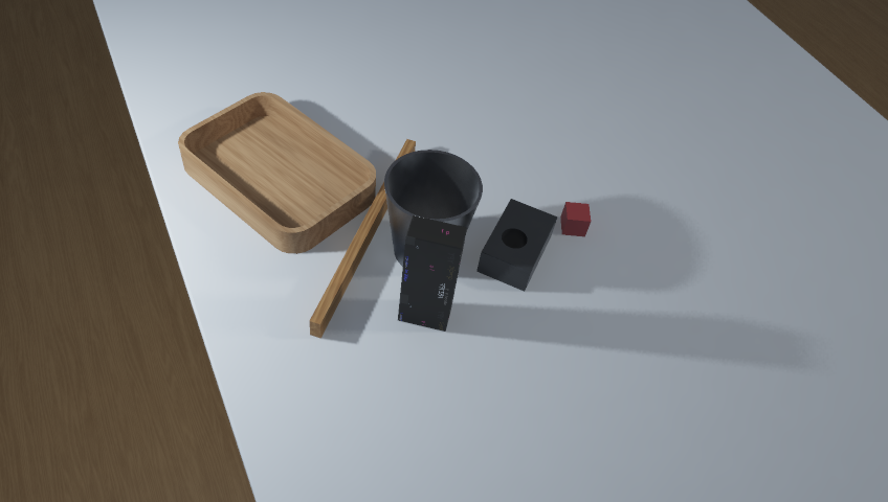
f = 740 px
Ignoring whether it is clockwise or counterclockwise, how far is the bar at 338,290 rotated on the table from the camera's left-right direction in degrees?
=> 72
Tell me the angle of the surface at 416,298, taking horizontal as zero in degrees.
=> 90
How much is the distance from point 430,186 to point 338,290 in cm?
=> 12.7
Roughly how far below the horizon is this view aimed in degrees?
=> 51
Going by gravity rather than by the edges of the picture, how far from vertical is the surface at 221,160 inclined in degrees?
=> 90
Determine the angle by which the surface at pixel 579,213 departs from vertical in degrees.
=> 90
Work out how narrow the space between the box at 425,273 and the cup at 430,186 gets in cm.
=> 1.9
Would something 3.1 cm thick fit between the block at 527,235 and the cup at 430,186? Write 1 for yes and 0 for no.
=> 0
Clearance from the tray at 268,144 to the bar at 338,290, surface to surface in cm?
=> 0.6
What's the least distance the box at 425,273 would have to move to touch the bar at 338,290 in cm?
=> 5.1
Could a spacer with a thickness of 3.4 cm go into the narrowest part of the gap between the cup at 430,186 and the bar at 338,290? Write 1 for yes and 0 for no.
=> 0
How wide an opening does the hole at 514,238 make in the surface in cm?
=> 2.4
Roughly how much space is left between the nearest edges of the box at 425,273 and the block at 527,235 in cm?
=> 5.2
